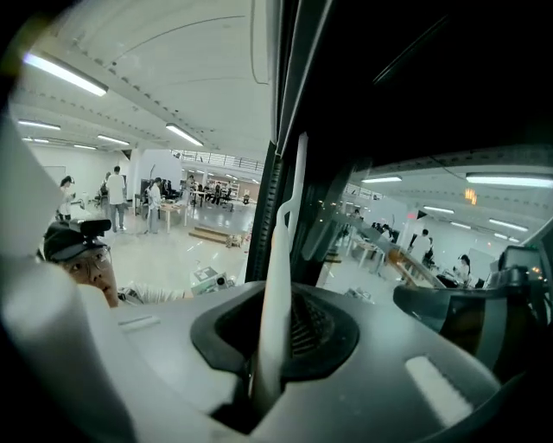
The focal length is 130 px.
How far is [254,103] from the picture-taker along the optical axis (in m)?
1.450

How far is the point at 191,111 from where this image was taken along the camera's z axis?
1654 mm

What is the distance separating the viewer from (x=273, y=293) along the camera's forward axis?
83 millimetres

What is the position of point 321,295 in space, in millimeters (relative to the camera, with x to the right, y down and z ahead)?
(31, 55, 82)

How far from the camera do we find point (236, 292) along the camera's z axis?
0.084m

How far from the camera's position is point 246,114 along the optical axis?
5.821 feet

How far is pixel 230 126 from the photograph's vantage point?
228.2 cm

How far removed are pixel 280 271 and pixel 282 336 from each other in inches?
1.79

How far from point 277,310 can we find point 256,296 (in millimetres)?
19

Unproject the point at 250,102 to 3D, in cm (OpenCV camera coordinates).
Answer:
(-39.1, -160.6, 143.8)

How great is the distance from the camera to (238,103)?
4.850 feet

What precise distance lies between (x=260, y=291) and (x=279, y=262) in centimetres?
2.6

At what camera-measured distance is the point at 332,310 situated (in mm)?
67

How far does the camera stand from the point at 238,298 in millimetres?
78

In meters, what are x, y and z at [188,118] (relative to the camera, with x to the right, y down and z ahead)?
(-1.763, -1.974, 1.888)
